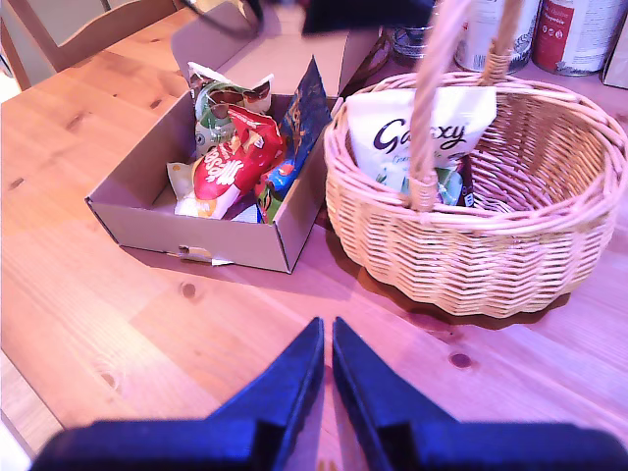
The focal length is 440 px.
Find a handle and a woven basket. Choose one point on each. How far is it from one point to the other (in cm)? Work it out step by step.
Handle: at (447, 17), depth ≈ 20.6 cm
Woven basket: at (500, 257), depth ≈ 29.0 cm
Difference in the image plane ≈ 12.9 cm
Depth difference = 29.0 − 20.6 = 8.4 cm
Distance = √(difference in the image plane² + depth difference²) = √(12.9² + 8.4²) = 15.4 cm
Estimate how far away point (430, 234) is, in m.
0.297
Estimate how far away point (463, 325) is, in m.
0.358
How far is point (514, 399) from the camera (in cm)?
31.4
